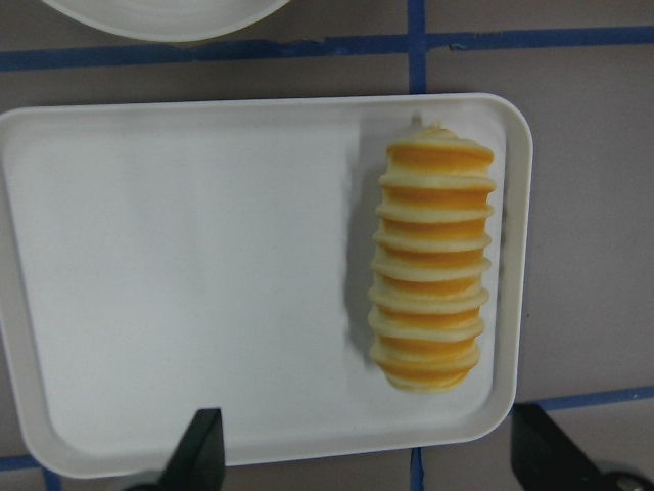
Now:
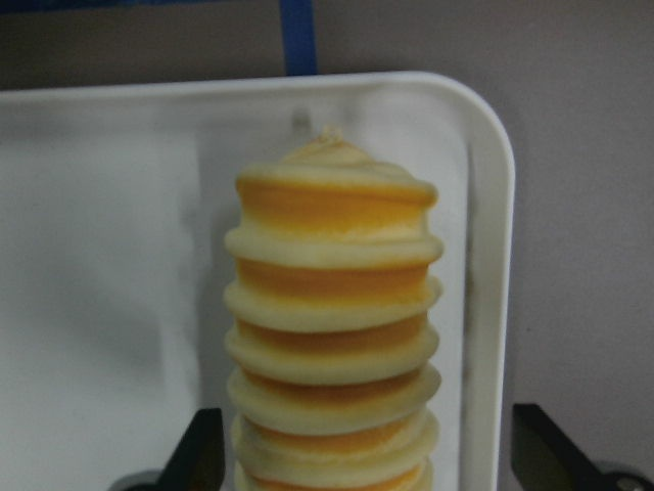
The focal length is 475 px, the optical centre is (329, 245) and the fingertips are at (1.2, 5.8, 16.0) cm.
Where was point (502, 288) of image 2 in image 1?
[525, 215]
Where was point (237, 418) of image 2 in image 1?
[376, 281]
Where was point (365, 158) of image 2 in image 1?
[456, 136]
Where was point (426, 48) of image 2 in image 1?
[485, 80]
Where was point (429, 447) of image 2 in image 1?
[484, 300]
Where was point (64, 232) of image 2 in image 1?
[286, 177]
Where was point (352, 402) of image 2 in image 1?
[448, 264]
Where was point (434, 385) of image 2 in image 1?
[488, 263]
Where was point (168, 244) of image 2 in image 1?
[340, 185]
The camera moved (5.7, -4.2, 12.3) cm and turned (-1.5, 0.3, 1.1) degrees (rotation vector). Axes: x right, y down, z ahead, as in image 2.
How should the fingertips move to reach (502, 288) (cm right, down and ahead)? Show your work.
Same point in image 1: (525, 215)
Lens distortion: small
With the camera's turn undone = (525, 215) rotated by (1.5, -0.3, -1.1) degrees = (522, 199)
Shift in y = 199 - 288 = -89 px
Pixels from centre = 199 - 245 = -46 px
Depth = (focal length * move down - pixels from centre * move ahead) / shift = (475 * (-4.2) - (-46) * 12.3) / (-89) = (-1995 - (-565.8)) / (-89) = -1429.2 / (-89) = 16.1 cm
Right of the camera = (x - centre x) * depth / focal length = (502 - 329) * 16.1 / 475 = 5.9 cm
Down from the camera = (y - centre y) * depth / focal length = (288 - 245) * 16.1 / 475 = 1.5 cm
From the fingertips = (right, down, depth) - fingertips = (5.9, 1.5, 16.1) - (1.2, 5.8, 16.0) = (4.7, -4.3, 0.1) cm
Between the fingers? no
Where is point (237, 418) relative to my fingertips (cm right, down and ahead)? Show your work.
Same point in image 1: (376, 281)
Lens distortion: small
With the camera's turn undone = (376, 281) rotated by (1.5, -0.3, -1.1) degrees = (374, 268)
Shift in y = 268 - 418 = -150 px
Pixels from centre = 268 - 245 = 23 px
Depth = (focal length * move down - pixels from centre * move ahead) / shift = (475 * (-4.2) - 23 * 12.3) / (-150) = (-1995 - 282.9) / (-150) = -2277.9 / (-150) = 15.2 cm
Right of the camera = (x - centre x) * depth / focal length = (237 - 329) * 15.2 / 475 = -2.9 cm
Down from the camera = (y - centre y) * depth / focal length = (418 - 245) * 15.2 / 475 = 5.5 cm
From the fingertips = (right, down, depth) - fingertips = (-2.9, 5.5, 15.2) - (1.2, 5.8, 16.0) = (-4.1, -0.3, -0.8) cm
Between the fingers? maybe
